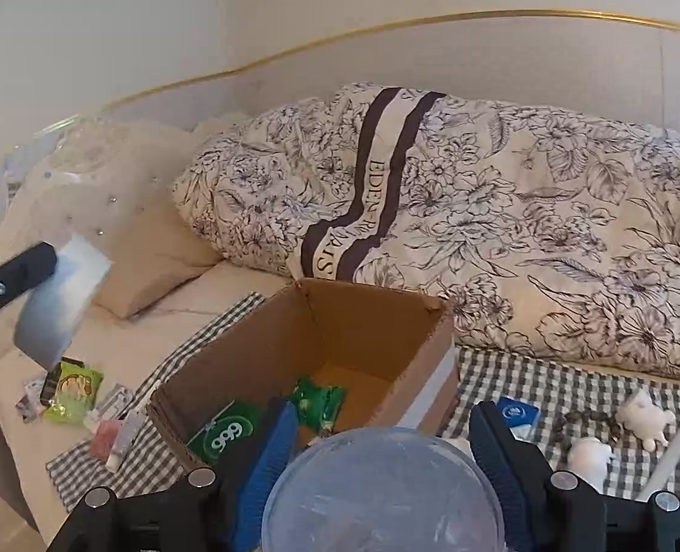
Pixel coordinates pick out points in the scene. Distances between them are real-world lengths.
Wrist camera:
The segment joining the spot at 518,238 and the spot at 392,24 has a length of 101.7 centimetres.
The z-distance from the camera to the spot at 392,24 is 112.8 centimetres.
A string stretched from the spot at 293,396 to the spot at 394,42 would measure 123.2 centimetres.
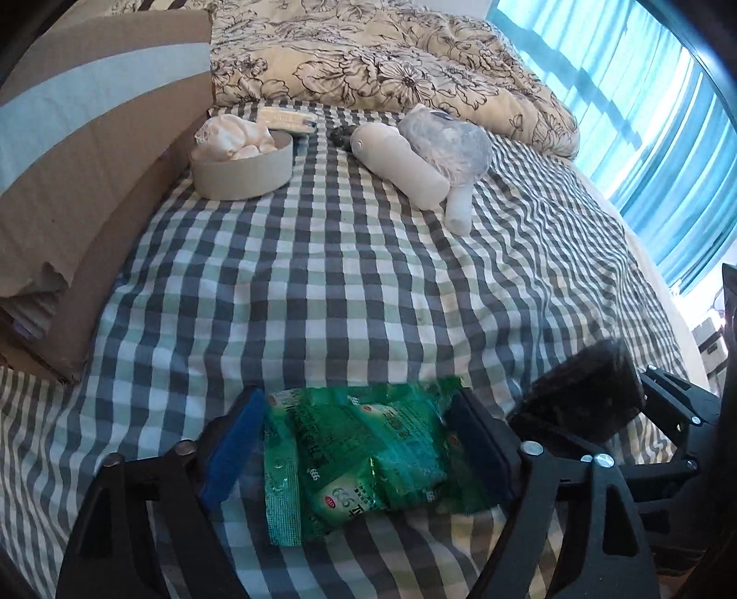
The segment joining the spot at 378,245 and the spot at 348,152 has a length of 13.5 centimetres.
The z-distance from the camera to the spot at 437,334 is 14.3 centimetres.
A string stretched from the spot at 268,480 to the spot at 595,307 would measure 25.9 centimetres.
